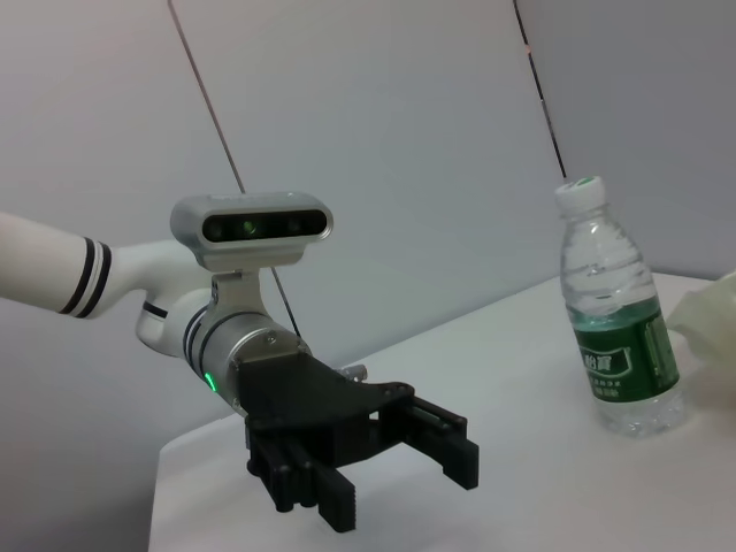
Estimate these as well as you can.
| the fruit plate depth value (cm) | not in view |
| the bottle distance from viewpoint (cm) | 46.4 |
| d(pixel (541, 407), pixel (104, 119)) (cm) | 55.9 |
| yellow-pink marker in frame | 0 |
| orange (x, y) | no orange in this image |
